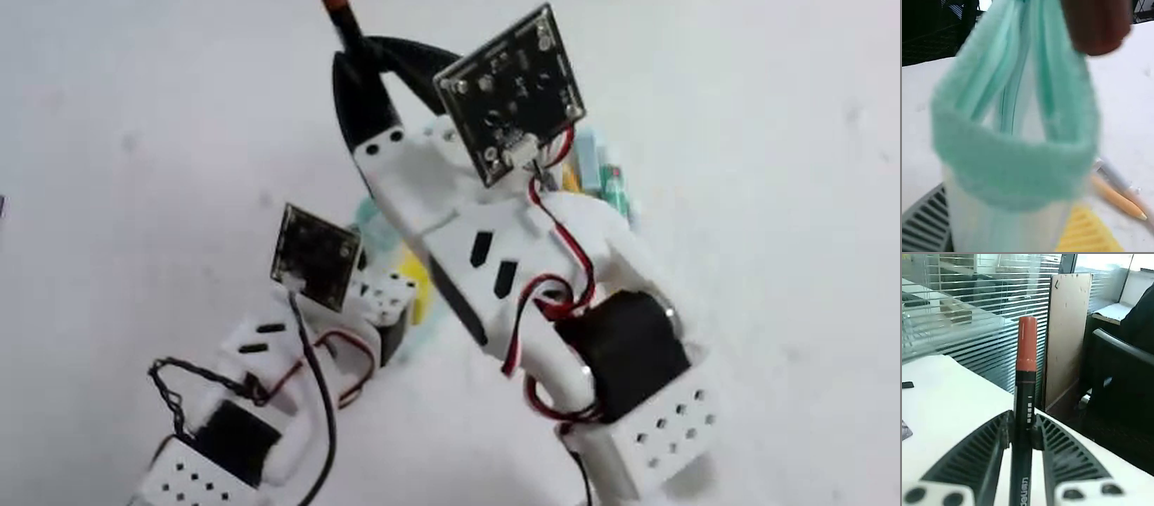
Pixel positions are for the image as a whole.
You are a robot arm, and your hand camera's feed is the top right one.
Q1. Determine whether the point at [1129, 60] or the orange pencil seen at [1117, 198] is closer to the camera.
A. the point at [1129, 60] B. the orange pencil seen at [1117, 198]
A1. B. the orange pencil seen at [1117, 198]

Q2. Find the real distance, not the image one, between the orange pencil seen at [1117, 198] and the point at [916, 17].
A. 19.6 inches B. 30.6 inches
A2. A. 19.6 inches

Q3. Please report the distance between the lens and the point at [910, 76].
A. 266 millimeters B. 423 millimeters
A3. B. 423 millimeters

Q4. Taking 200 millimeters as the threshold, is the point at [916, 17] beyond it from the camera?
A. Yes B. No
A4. A. Yes

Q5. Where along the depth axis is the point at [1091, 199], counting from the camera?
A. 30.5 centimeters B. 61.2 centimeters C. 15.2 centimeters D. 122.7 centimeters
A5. A. 30.5 centimeters

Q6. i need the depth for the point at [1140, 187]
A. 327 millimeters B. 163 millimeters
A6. A. 327 millimeters

